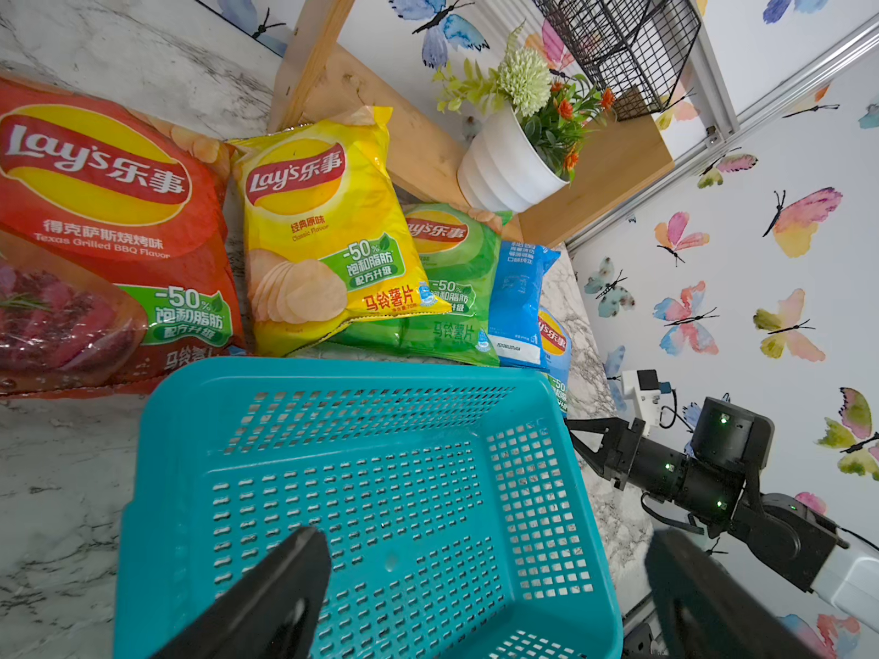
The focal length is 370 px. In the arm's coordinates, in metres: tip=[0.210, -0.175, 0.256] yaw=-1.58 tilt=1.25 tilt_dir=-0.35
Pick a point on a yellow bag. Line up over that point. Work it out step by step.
Yellow bag: at (333, 259)
Going straight down, the gripper lands at: (211, 596)
Error right in the image ≈ -0.021 m, ignoring height (the point only appears right of the landing spot because of the viewpoint)
Error up in the image ≈ 0.197 m
Image right, in the arm's axes = (cos(yaw), sin(yaw)) = (cos(-1.58), sin(-1.58)) = (-0.009, -1.000)
Image up, in the arm's axes = (-sin(yaw), cos(yaw)) = (1.000, -0.009)
Move = error right * image right + error up * image up = -0.021 * (-0.009, -1.000) + 0.197 * (1.000, -0.009) = (0.197, 0.019) m
New position = tip + move = (0.210, -0.175) + (0.197, 0.019) = (0.407, -0.156) m
Length of the move = sqrt(0.197^2 + 0.019^2) = 0.198 m
Lined up before moving (within 0.02 m)? 0.198 >= 0.02, so no
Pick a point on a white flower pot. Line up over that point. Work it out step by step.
White flower pot: at (505, 177)
Going straight down, the gripper lands at: (211, 596)
Error right in the image ≈ 0.119 m
Error up in the image ≈ 0.397 m
Image right, in the arm's axes = (cos(yaw), sin(yaw)) = (cos(-1.58), sin(-1.58)) = (-0.009, -1.000)
Image up, in the arm's axes = (-sin(yaw), cos(yaw)) = (1.000, -0.009)
Move = error right * image right + error up * image up = 0.119 * (-0.009, -1.000) + 0.397 * (1.000, -0.009) = (0.396, -0.123) m
New position = tip + move = (0.210, -0.175) + (0.396, -0.123) = (0.606, -0.298) m
Length of the move = sqrt(0.396^2 + (-0.123)^2) = 0.415 m
Lined up before moving (within 0.02 m)? 0.415 >= 0.02, so no
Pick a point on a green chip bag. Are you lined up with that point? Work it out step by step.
Green chip bag: at (457, 243)
Going straight down, the gripper lands at: (211, 596)
Error right in the image ≈ 0.083 m
Error up in the image ≈ 0.284 m
Image right, in the arm's axes = (cos(yaw), sin(yaw)) = (cos(-1.58), sin(-1.58)) = (-0.009, -1.000)
Image up, in the arm's axes = (-sin(yaw), cos(yaw)) = (1.000, -0.009)
Move = error right * image right + error up * image up = 0.083 * (-0.009, -1.000) + 0.284 * (1.000, -0.009) = (0.283, -0.086) m
New position = tip + move = (0.210, -0.175) + (0.283, -0.086) = (0.493, -0.261) m
Length of the move = sqrt(0.283^2 + (-0.086)^2) = 0.296 m
Lined up (within 0.02 m)? 0.296 >= 0.02, so no
